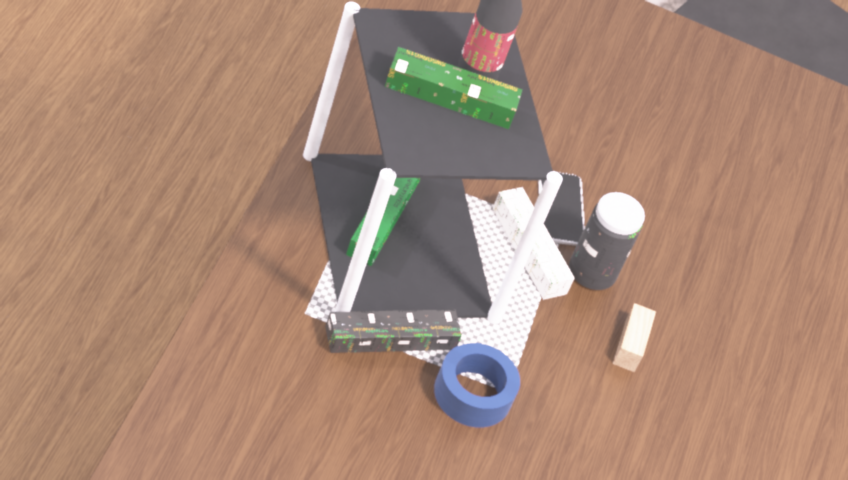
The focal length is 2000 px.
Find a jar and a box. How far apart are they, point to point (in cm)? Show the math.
Jar: pixel (606, 241), depth ≈ 298.0 cm
Box: pixel (453, 88), depth ≈ 275.3 cm
Offset across the image ≈ 31.3 cm
Depth offset = 298.0 - 275.3 = 22.7 cm
Total distance = √(offset across the image² + depth offset²) = √(31.3² + 22.7²) = 38.7 cm
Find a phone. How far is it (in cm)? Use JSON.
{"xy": [566, 211], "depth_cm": 315.0}
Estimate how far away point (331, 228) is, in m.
3.017
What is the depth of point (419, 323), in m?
2.901
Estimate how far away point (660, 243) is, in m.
3.166
